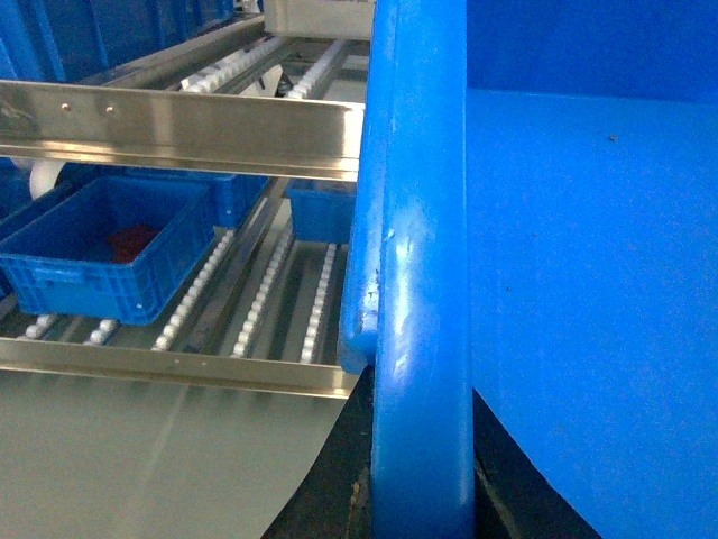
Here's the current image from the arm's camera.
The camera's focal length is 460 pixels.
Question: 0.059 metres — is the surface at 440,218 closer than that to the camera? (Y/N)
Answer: N

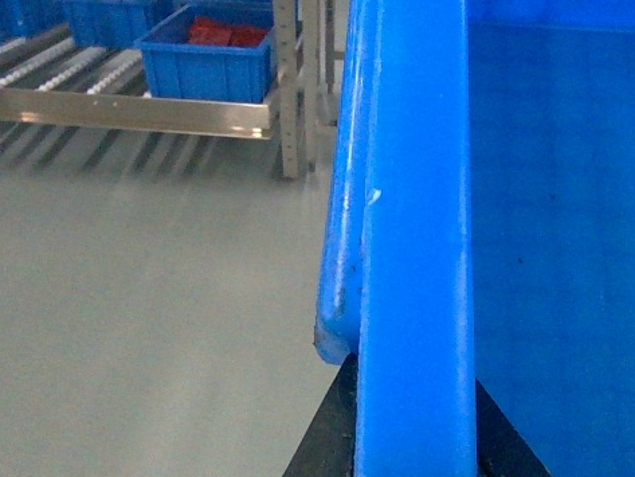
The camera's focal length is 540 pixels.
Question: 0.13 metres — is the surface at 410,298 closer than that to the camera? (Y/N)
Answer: Y

